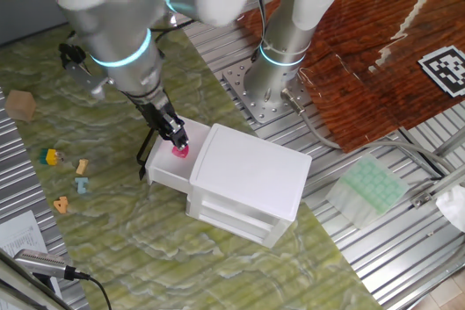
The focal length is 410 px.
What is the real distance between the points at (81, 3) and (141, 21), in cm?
10.6
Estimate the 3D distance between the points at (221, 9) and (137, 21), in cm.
12.5
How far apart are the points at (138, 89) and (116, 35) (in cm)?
12.2
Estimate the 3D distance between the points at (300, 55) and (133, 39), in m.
0.617
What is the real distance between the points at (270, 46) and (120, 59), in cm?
56.8
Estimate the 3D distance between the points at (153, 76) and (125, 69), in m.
0.055
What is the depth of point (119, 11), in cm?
54.0
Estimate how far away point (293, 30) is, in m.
0.973
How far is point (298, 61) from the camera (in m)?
1.083
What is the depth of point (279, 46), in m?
1.031
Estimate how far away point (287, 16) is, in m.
0.949
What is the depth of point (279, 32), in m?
0.998
